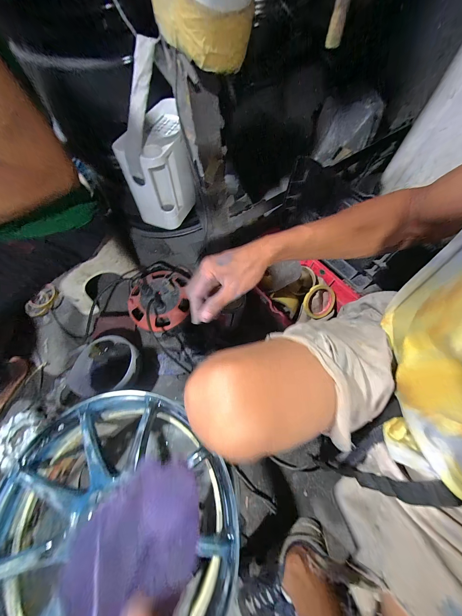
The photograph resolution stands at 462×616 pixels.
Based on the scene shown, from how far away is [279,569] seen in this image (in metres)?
0.414

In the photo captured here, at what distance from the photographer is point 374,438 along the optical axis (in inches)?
11.31

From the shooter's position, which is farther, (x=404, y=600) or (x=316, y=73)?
(x=316, y=73)

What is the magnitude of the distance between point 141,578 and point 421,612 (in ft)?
0.935

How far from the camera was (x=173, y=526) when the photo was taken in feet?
0.513

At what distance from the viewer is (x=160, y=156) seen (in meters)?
0.371

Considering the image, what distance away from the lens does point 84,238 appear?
0.491 meters

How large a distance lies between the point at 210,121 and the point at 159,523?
0.515m

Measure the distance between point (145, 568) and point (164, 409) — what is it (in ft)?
1.090

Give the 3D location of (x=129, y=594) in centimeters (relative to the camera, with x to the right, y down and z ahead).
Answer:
(-5.6, 15.7, 12.1)

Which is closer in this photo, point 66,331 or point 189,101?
point 189,101

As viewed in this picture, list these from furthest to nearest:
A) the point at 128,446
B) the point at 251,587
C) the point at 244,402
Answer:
the point at 128,446, the point at 251,587, the point at 244,402

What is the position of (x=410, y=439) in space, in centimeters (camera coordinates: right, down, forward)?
(21.1, 15.4, 25.9)

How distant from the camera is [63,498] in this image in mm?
391

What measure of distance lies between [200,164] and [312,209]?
38.3 centimetres

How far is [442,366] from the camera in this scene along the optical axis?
23.6 cm

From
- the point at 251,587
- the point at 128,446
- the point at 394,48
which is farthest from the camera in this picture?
the point at 394,48

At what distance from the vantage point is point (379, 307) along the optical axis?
0.347 m

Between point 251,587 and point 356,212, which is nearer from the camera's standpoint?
point 356,212

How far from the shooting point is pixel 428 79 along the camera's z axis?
726mm

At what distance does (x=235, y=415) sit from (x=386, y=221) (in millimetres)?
328

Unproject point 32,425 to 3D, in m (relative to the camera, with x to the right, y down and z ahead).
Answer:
(-0.525, 0.311, 0.584)

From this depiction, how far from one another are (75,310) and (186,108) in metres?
0.652
